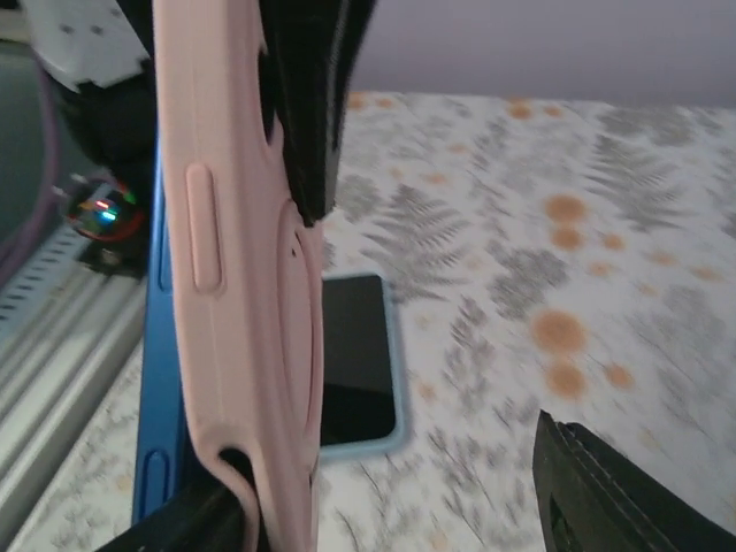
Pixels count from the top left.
Query: What is the distance between the camera and point (199, 299)?
A. 12.0 cm B. 4.2 cm C. 2.5 cm D. 7.1 cm
Result: D
Query: Quick one: depth of point (380, 32)?
A. 64.4 cm B. 19.3 cm C. 35.3 cm D. 117.6 cm
Result: A
Query: distance camera point (101, 235)
A. 13.5 cm B. 20.4 cm C. 30.8 cm D. 46.4 cm
Result: D
Query: What is the true 3D distance from point (162, 350) to point (380, 32)?
A. 43.4 cm B. 65.2 cm
Result: B
Query: Estimate the camera's range to point (666, 99).
A. 38.3 cm B. 24.3 cm C. 94.8 cm D. 60.2 cm
Result: D
Query: How far into the scene is point (162, 350), counting from the camera?
A. 17.7 cm B. 8.3 cm
Result: B
